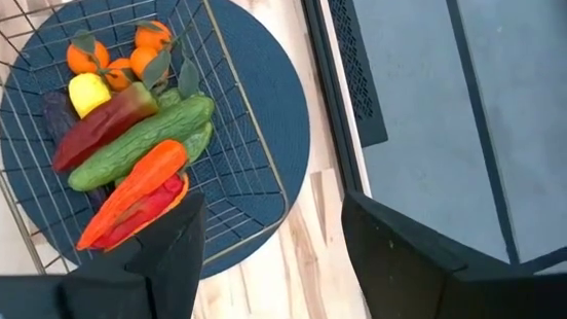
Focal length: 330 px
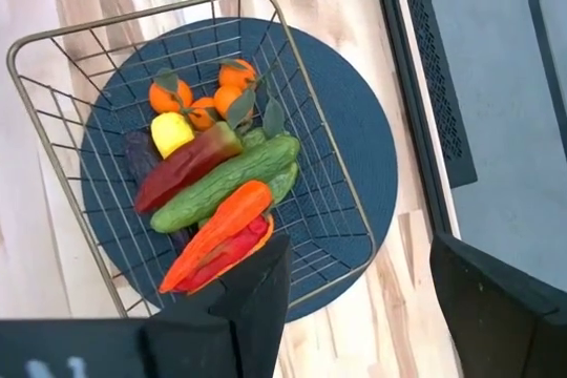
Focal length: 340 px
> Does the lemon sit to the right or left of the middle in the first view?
left
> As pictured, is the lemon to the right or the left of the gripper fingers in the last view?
left
